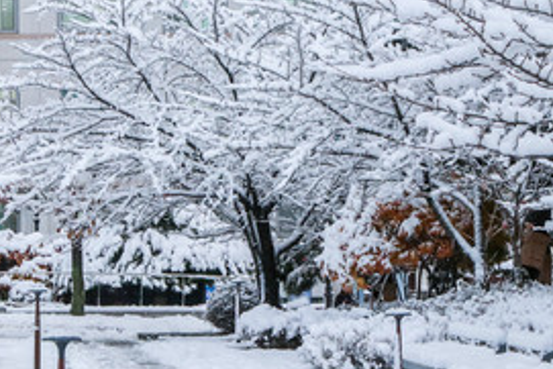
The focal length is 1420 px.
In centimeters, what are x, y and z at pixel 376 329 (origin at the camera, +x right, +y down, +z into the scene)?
(139, 201, 1974)

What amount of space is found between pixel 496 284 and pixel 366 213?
2825 millimetres

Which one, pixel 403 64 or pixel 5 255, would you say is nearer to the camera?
pixel 403 64

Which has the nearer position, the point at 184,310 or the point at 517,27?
the point at 517,27

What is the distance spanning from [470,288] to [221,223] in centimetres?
1289

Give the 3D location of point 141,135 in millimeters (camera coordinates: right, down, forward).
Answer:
(-2589, -941, 27161)

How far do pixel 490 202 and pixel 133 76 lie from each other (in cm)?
747

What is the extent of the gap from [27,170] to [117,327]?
7198mm

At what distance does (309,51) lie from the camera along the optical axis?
21588 mm

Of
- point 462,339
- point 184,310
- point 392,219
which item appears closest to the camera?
point 462,339

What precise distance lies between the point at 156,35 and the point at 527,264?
854cm

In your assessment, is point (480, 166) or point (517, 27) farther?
point (480, 166)

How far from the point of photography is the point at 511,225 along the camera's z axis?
23207 mm

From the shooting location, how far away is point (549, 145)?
8.54 m

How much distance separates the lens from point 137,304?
146 ft

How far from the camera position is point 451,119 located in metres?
13.5

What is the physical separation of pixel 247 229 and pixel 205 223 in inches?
361

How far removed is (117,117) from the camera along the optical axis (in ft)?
88.1

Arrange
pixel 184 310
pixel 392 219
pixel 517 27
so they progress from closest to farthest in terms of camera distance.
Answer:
pixel 517 27 < pixel 392 219 < pixel 184 310

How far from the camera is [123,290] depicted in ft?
146

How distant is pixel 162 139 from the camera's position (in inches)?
1037

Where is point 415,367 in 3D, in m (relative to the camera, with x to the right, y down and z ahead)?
(1.64, 2.18, 16.90)

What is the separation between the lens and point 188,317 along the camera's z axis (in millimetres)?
38507
